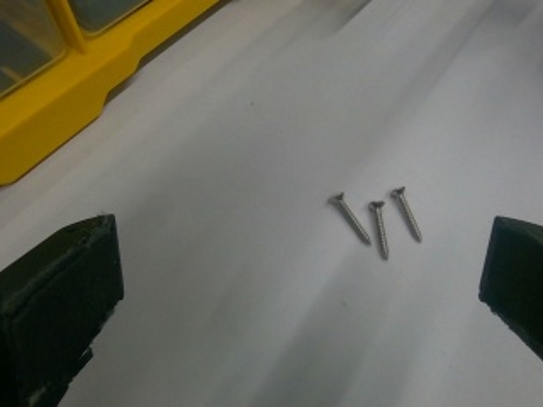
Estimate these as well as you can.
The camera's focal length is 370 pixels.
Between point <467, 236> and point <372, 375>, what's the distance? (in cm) Close to 7.3 centimeters.
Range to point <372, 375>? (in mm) Estimated at 128 millimeters.
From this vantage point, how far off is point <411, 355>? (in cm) Around 13.2 centimeters.
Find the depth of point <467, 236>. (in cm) Looks like 15.8 centimeters.
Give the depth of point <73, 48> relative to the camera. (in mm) I'd estimate 159 millimeters.
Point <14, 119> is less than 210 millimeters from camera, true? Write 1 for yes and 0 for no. 1
